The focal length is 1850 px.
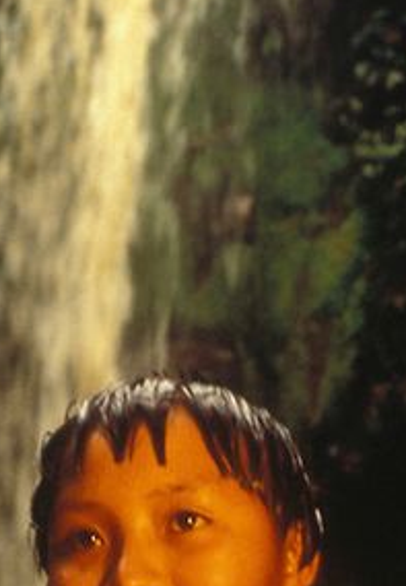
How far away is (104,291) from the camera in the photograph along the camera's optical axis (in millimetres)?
9387

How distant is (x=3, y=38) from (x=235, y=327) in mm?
1961

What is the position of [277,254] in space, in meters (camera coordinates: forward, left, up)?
(9.60, -0.38, 0.19)

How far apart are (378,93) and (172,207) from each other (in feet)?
3.95

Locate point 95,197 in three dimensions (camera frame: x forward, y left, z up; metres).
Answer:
(9.51, 0.55, 0.49)

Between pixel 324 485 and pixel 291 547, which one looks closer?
pixel 291 547

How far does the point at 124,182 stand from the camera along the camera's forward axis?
9566mm

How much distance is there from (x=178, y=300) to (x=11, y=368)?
3.04 ft

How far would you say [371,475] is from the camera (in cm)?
959

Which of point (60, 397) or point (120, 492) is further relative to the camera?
point (60, 397)

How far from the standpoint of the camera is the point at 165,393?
48.3 inches

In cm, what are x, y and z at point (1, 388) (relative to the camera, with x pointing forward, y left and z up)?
(956, 105, -49)

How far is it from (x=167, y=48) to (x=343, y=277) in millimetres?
1488

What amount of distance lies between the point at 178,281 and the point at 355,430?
1.18 metres

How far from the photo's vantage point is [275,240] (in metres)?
9.60

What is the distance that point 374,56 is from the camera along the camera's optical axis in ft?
31.9

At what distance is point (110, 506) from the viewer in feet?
3.87

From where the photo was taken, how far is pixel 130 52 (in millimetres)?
9631

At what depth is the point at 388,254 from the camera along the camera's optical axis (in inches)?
377

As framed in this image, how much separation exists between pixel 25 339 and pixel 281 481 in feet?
27.2

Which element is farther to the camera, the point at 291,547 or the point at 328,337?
the point at 328,337
